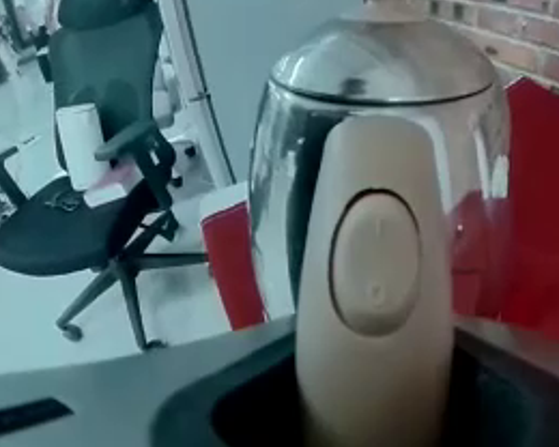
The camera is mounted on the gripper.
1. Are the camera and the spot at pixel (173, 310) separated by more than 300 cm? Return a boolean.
False
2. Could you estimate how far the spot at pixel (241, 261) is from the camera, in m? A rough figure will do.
Roughly 0.32 m
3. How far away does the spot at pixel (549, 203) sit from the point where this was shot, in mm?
Roughly 272 mm
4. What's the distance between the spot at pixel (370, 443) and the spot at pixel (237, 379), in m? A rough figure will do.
Roughly 0.04 m
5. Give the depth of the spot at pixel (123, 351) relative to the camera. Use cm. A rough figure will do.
Roughly 112 cm
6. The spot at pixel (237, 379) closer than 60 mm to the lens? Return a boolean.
False
